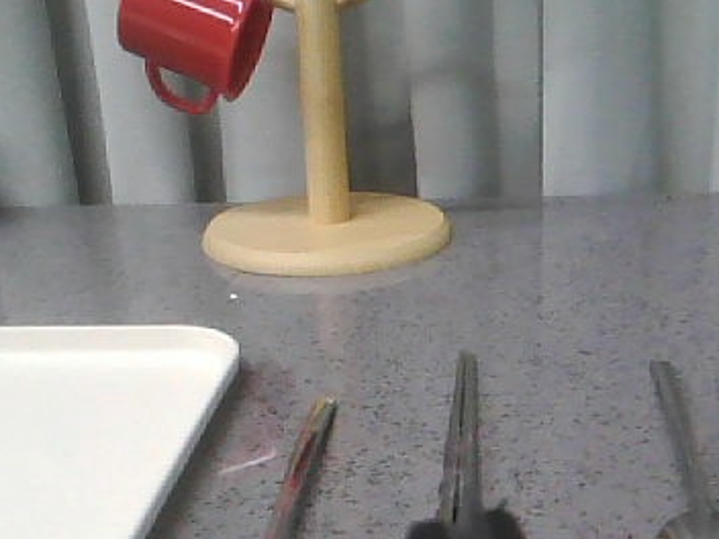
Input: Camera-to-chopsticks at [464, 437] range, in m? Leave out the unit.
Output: 0.365
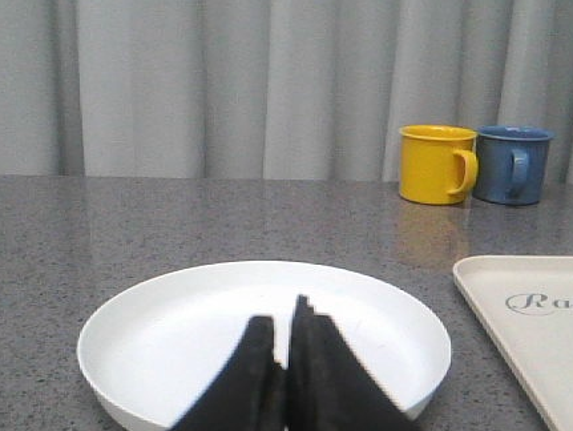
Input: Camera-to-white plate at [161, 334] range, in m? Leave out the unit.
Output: 0.367
